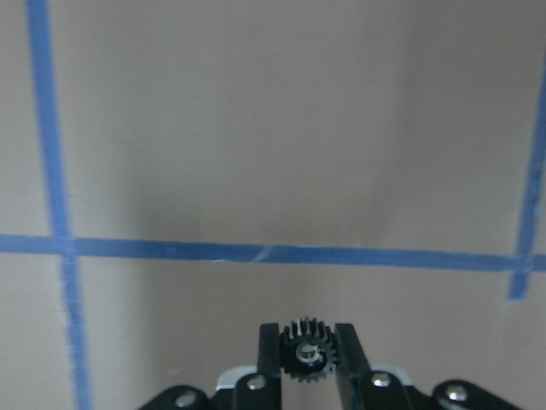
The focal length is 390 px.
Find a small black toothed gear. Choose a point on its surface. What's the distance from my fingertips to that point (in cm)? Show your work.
Where the fingertips would meet: at (305, 348), depth: about 16.0 cm
Small black toothed gear: at (308, 343), depth: about 15.5 cm
Forward = object depth - fingertip depth = 15.5 - 16.0 = -0.5 cm
Right of the fingertips: about 0.1 cm
Down from the fingertips: about -0.4 cm
Straight-line distance = sqrt(forward^2 + right^2 + down^2) = sqrt((-0.5)^2 + 0.1^2 + (-0.4)^2) = 0.6 cm
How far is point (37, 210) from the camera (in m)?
0.202
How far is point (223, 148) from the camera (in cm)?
19.7
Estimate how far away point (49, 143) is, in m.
0.194
